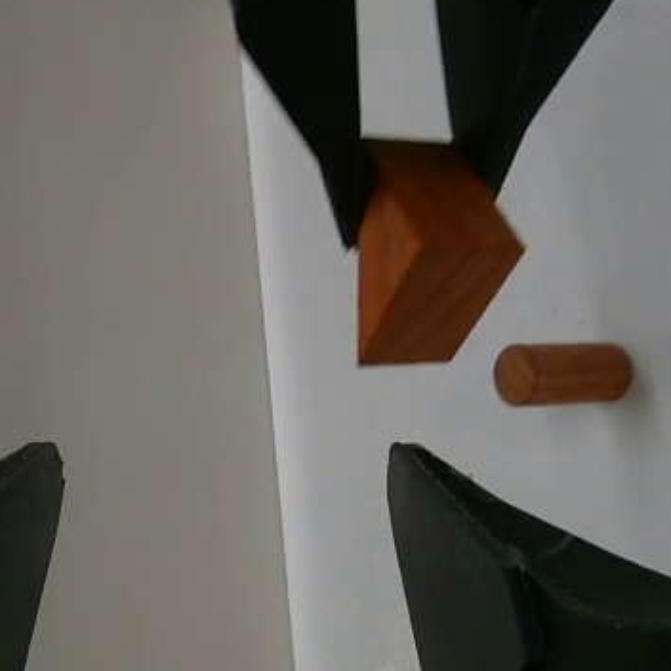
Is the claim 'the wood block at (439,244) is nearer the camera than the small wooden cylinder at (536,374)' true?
yes
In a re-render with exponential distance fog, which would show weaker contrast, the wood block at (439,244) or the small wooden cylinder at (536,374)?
the small wooden cylinder
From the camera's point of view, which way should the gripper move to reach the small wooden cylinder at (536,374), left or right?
right
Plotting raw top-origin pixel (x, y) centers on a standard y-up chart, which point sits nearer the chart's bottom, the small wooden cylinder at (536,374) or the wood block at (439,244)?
the wood block
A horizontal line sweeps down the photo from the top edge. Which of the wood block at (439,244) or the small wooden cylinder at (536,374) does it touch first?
the wood block
